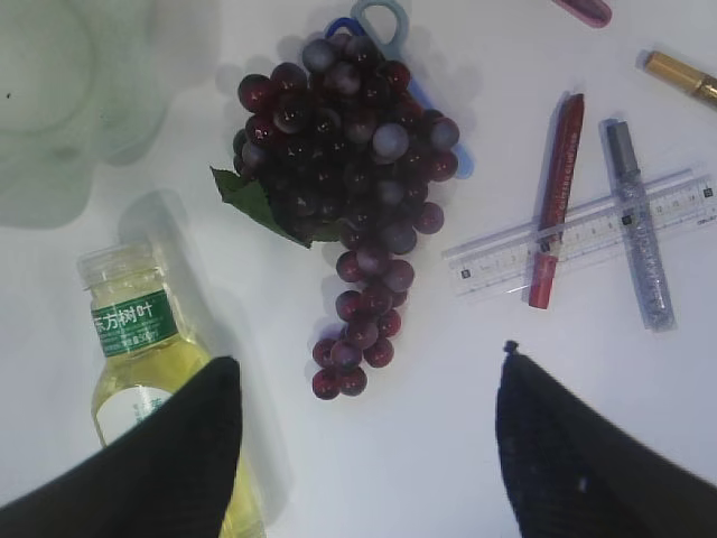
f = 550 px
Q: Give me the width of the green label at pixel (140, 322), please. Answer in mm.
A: 25 mm
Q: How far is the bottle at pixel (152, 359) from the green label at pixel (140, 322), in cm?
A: 2.2 cm
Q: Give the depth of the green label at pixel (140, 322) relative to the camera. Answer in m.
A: 0.307 m
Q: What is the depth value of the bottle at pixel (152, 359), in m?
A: 0.304 m
